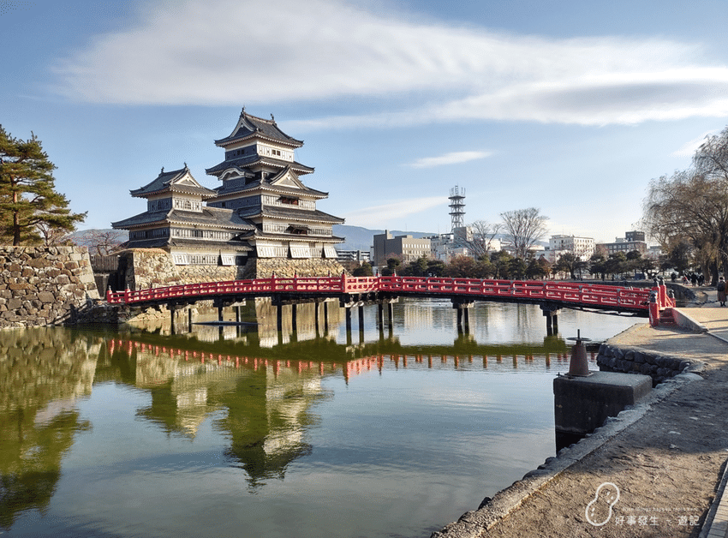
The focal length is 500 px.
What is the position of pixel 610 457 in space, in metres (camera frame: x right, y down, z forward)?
(2.89, 2.22, 5.85)

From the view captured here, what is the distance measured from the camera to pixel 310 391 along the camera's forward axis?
1389cm

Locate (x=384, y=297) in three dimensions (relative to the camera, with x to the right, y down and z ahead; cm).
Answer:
(109, 155, 2694)

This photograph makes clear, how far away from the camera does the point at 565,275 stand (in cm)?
7225

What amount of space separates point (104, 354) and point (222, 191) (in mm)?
32211

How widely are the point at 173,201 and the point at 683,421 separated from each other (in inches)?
1553

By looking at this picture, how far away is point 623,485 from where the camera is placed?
521 centimetres

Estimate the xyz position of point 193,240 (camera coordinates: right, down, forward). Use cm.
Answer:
(-1405, -237, 4116)

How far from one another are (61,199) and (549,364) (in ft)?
91.8

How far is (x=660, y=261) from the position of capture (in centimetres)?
6159

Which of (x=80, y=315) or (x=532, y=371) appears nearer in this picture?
(x=532, y=371)

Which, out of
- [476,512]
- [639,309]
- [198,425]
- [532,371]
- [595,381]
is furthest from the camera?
[639,309]

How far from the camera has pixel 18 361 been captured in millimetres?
19094

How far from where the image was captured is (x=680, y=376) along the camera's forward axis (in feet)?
29.9

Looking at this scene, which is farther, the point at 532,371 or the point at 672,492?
the point at 532,371

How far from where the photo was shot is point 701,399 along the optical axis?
7.80 m

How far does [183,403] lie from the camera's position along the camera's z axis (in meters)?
13.0

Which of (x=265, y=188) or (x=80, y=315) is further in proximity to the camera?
(x=265, y=188)

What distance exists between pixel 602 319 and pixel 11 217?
116ft

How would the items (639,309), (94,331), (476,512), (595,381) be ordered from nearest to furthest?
(476,512)
(595,381)
(639,309)
(94,331)

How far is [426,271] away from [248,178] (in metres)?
24.6

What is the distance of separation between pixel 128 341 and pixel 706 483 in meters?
24.4

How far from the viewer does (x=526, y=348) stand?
19797 millimetres
